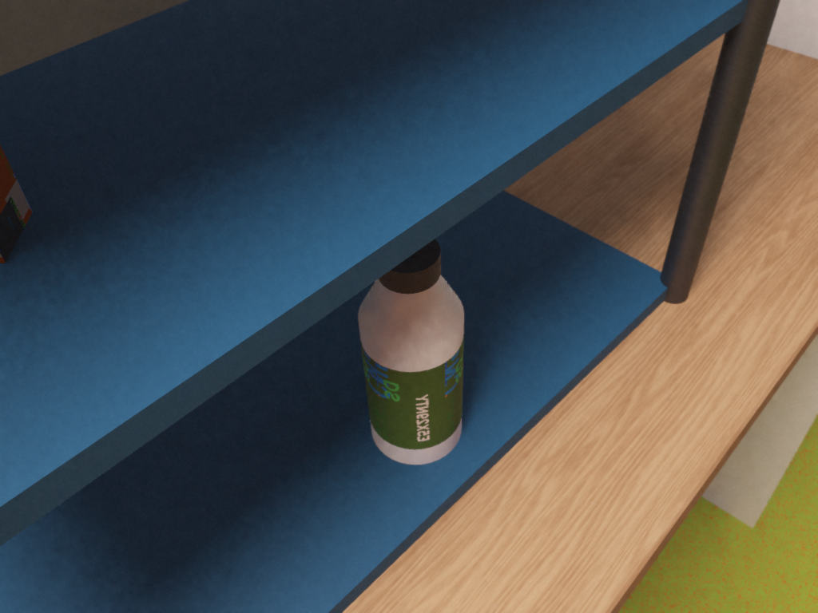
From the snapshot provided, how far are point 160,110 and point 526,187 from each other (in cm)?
36.5

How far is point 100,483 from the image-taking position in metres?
0.433

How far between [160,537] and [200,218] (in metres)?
0.212

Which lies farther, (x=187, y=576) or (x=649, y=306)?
(x=649, y=306)

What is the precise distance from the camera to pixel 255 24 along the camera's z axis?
0.379 metres

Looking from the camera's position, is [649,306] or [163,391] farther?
[649,306]

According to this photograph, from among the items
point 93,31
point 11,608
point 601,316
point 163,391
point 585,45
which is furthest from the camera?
point 93,31

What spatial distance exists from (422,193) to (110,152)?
127mm

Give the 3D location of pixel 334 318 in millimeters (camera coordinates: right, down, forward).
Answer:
(-50, 8, 516)

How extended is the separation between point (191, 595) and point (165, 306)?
0.205 meters

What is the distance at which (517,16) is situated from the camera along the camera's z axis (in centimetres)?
37.5

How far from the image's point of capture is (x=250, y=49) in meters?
0.361

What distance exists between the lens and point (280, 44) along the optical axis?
364 mm

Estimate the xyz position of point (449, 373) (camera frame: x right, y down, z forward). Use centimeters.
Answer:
(2.0, 3.4, 38.9)

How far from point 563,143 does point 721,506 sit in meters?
1.089

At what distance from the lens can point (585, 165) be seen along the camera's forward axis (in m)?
0.649

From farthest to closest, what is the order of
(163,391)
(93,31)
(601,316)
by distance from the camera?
(93,31) > (601,316) > (163,391)

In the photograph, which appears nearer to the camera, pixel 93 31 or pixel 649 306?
pixel 649 306

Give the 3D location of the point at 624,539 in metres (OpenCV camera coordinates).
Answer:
(0.114, 0.124, 0.412)

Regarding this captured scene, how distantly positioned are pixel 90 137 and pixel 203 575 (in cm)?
22.1

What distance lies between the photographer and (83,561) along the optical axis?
0.400 m

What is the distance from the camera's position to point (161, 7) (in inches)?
37.92

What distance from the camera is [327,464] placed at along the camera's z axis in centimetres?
43.6
